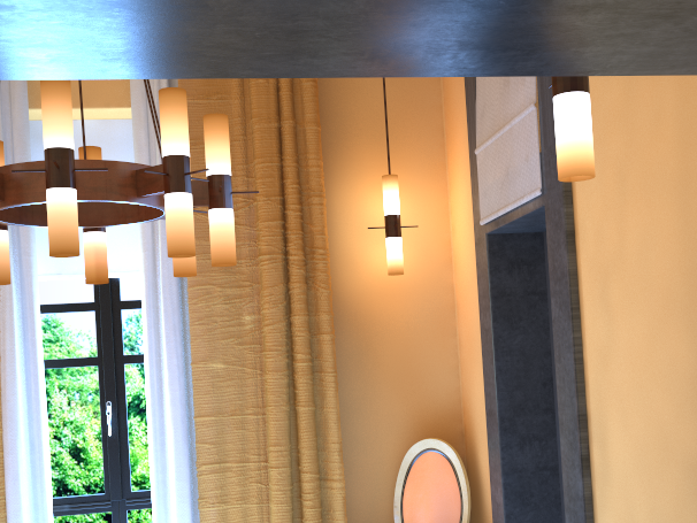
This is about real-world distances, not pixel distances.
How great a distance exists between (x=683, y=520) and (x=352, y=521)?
2723 mm

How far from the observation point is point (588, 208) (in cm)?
371

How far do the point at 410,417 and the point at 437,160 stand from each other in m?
1.45

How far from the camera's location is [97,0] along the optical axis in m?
1.48

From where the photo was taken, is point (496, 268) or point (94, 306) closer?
point (496, 268)

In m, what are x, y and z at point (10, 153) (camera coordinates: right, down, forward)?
(-1.71, -0.54, 5.35)

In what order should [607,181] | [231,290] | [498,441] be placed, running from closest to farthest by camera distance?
[607,181], [498,441], [231,290]

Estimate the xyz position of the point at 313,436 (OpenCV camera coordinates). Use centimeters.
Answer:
(-18, 91, 528)

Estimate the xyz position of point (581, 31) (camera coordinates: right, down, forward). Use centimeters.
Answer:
(39, -38, 172)

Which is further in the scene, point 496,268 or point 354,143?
point 354,143

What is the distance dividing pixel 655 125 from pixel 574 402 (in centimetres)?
116

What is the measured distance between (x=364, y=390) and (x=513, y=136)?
5.96 feet

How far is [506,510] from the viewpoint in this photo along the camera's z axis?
4780mm

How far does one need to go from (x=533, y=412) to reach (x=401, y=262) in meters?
1.11

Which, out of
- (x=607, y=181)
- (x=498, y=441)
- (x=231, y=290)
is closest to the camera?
(x=607, y=181)

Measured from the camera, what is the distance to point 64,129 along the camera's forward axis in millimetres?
3102

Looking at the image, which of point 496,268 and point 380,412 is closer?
point 496,268

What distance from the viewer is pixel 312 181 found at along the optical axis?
545cm

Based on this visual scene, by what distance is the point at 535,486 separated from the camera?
4814 mm

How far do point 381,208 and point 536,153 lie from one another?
66.4 inches

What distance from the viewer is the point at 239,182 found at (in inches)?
214

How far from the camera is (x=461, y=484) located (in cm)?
528

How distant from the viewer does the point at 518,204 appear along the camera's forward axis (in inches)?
171
